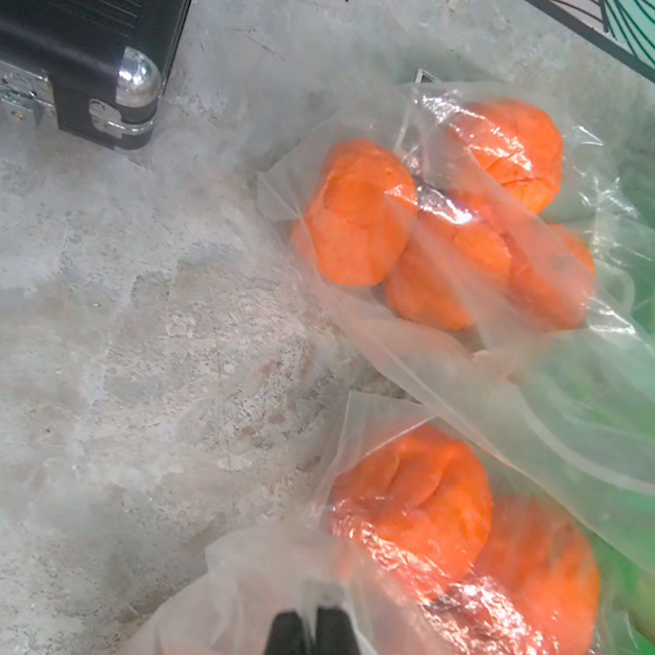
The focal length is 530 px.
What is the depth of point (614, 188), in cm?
29.8
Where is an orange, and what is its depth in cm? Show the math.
Position in the image: (350, 236)
Edges: (314, 194), (409, 237)
Apparent span = √((409 − 314)² + (237 − 194)²) = 104 px
Real span ≈ 4.9 cm
Distance from the camera = focal length × real span / apparent span = 530 × 4.9 / 104 = 25.0 cm
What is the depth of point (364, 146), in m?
0.251
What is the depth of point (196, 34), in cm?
29.7
